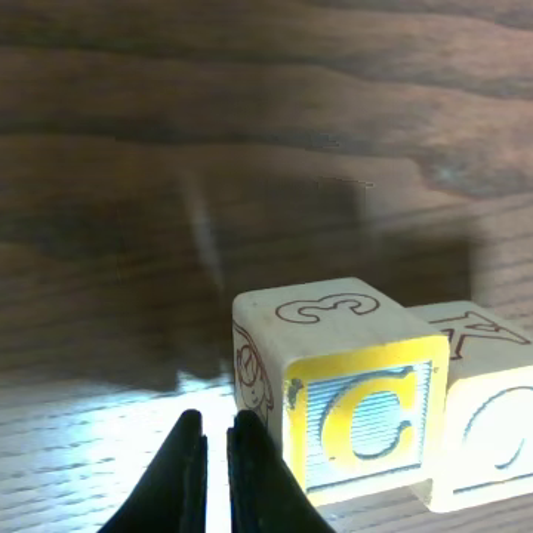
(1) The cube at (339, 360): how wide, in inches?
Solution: 1.5 in
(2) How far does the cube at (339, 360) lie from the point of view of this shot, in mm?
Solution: 76 mm
